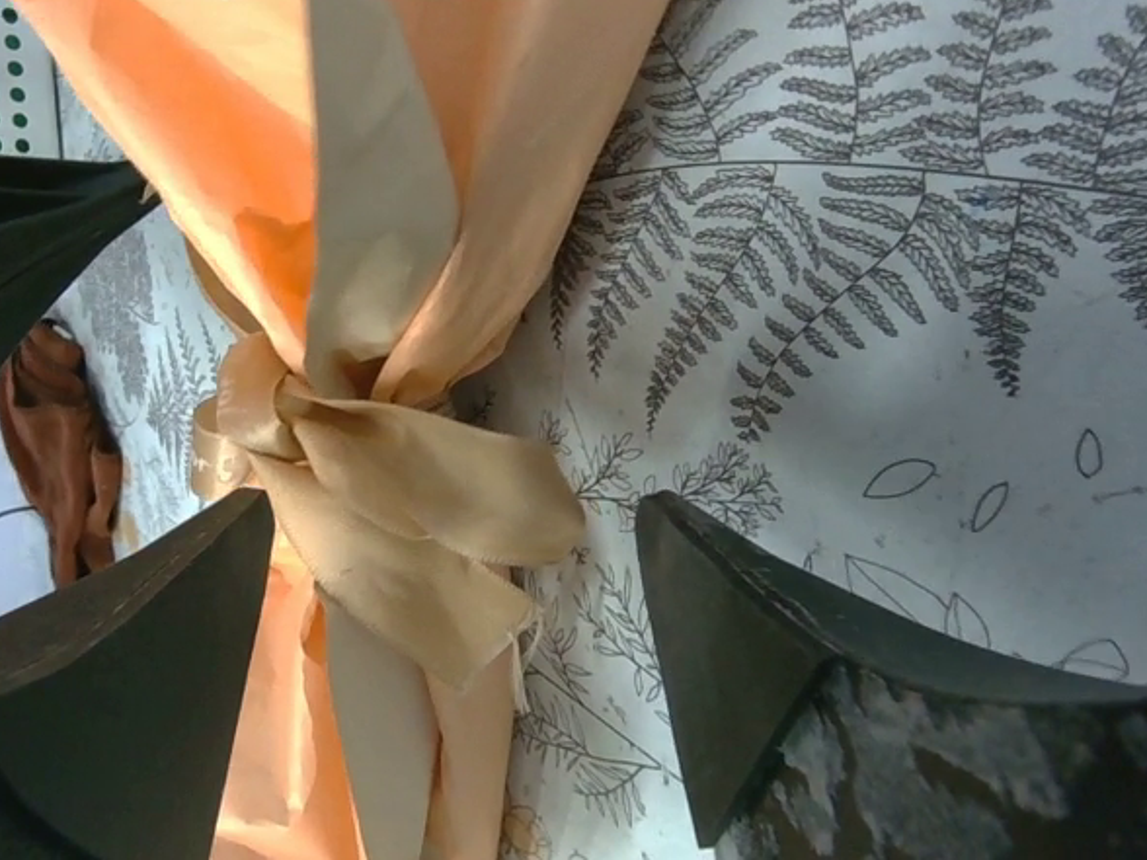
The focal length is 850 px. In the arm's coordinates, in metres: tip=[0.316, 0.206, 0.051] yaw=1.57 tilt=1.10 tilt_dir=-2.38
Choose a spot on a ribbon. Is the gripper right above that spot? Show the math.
Ribbon: pixel (418, 498)
Where the gripper would land: (525, 489)
Error right in the picture ~ -0.015 m
Error up in the picture ~ -0.003 m
Picture right, in the arm's axes = (cos(yaw), sin(yaw)) = (cos(1.57), sin(1.57)) = (0.001, 1.000)
Picture up, in the arm's axes = (-sin(yaw), cos(yaw)) = (-1.000, 0.001)
Move = error right * picture right + error up * picture up = -0.015 * (0.001, 1.000) + (-0.003) * (-1.000, 0.001) = (0.003, -0.015) m
Target = tip + move = (0.316, 0.206) + (0.003, -0.015) = (0.319, 0.191) m
Distance to move = sqrt(0.003**2 + (-0.015)**2) = 0.015 m
Lined up (within 0.02 m)? 0.015 < 0.02, so yes
